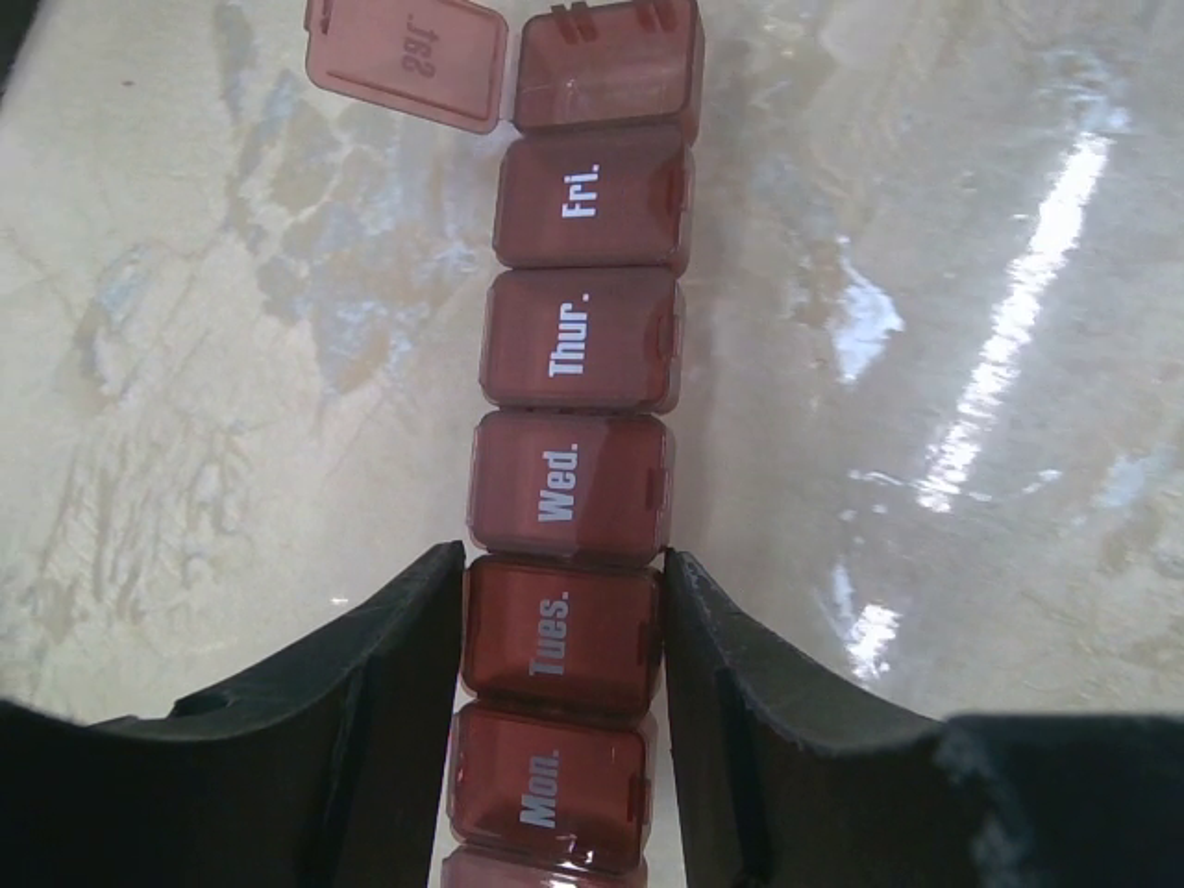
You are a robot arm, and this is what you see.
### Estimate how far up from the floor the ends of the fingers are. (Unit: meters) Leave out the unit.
0.041

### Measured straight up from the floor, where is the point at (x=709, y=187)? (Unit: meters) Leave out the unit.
0.000

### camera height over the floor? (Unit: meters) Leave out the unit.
0.183

